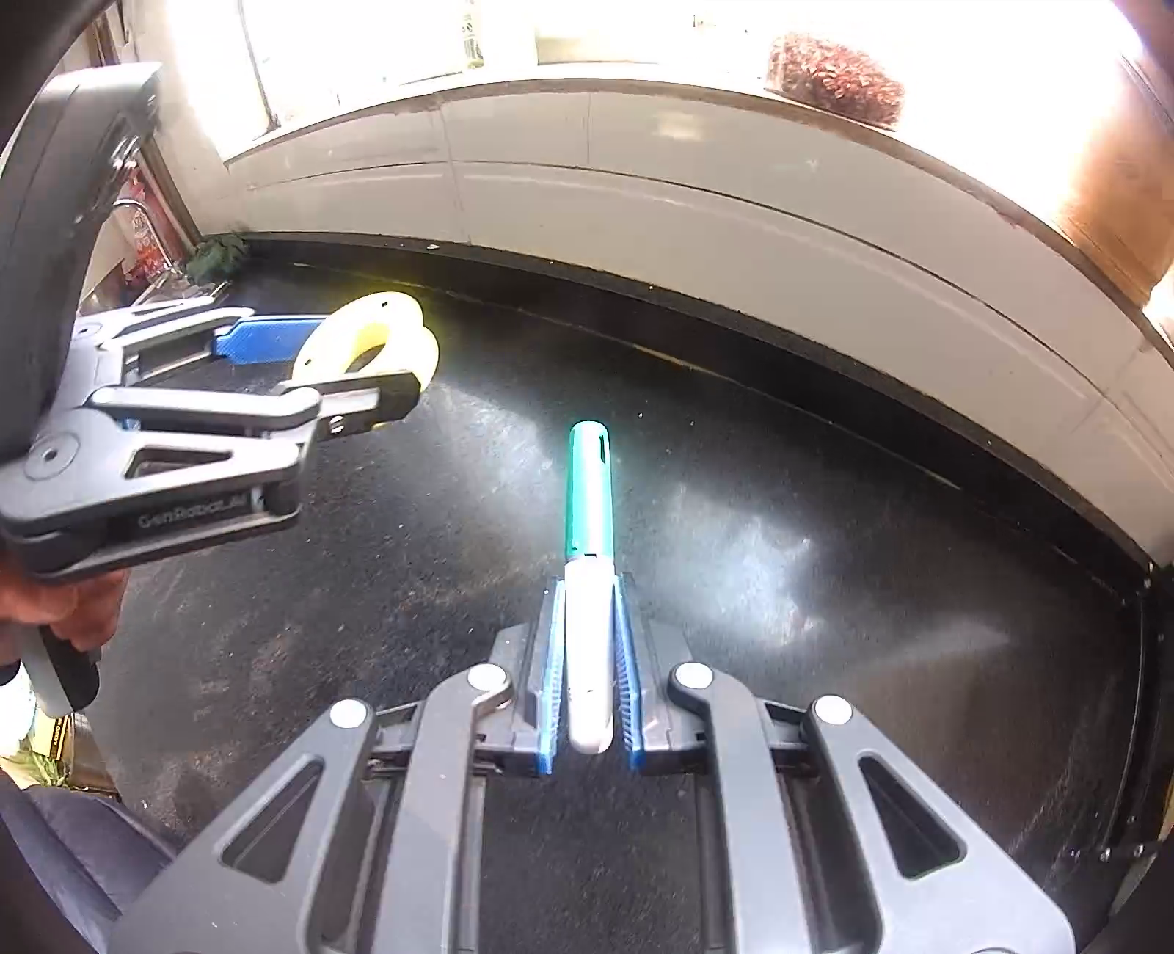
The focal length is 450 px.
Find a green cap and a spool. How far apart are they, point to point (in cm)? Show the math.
Green cap: at (589, 485), depth ≈ 13.5 cm
Spool: at (371, 338), depth ≈ 16.3 cm
Offset across the image ≈ 10.8 cm
Depth offset = 16.3 - 13.5 = 2.8 cm
Distance = sqrt(offset across the image^2 + depth offset^2) = sqrt(10.8^2 + 2.8^2) = 11.2 cm
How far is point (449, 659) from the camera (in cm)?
19.5
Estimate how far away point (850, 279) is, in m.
0.191
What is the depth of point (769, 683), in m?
0.181
